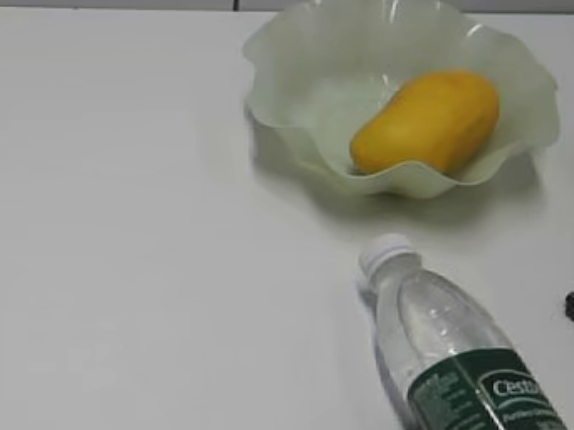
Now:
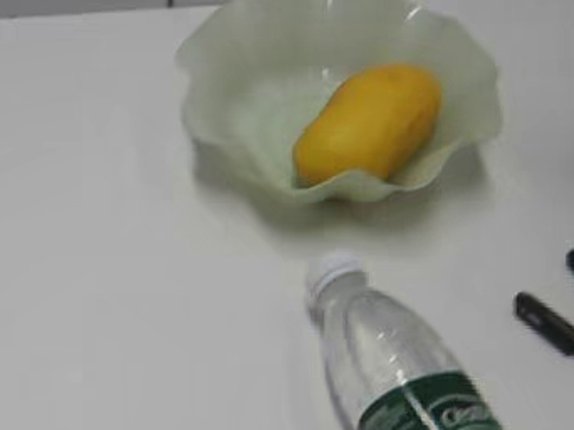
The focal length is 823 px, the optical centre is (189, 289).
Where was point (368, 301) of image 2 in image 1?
[421, 281]
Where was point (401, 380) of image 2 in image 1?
[453, 352]
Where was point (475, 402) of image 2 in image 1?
[526, 377]
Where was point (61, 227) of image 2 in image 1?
[122, 198]
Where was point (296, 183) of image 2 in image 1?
[354, 172]
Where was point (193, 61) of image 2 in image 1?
[261, 53]
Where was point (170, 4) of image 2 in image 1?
[235, 7]
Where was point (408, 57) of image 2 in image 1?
[469, 68]
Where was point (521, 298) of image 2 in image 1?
[571, 297]
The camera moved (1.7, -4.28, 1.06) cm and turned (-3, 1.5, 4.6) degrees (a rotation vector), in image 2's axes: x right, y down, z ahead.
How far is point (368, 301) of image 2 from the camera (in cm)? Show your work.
Match in image 1: (421, 281)
Lens distortion: small
Without the rotation = (421, 281) rotated by (3, -1.5, -4.6) degrees = (395, 220)
Disparity in y = 220 - 301 = -81 px
Pixels from centre = 220 - 289 = -69 px
Depth = (focal length * move down - pixels from centre * move ahead) / disparity = (823 * (-4.28) - (-69) * 1.06) / (-81) = (-3522.44 - (-73.14)) / (-81) = -3449.3 / (-81) = 42.6 cm
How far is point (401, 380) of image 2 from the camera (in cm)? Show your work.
Match in image 1: (453, 352)
Lens distortion: small
Without the rotation = (453, 352) rotated by (3, -1.5, -4.6) degrees = (431, 288)
Disparity in y = 288 - 380 = -92 px
Pixels from centre = 288 - 289 = -1 px
Depth = (focal length * move down - pixels from centre * move ahead) / disparity = (823 * (-4.28) - (-1) * 1.06) / (-92) = (-3522.44 - (-1.06)) / (-92) = -3521.38 / (-92) = 38.3 cm
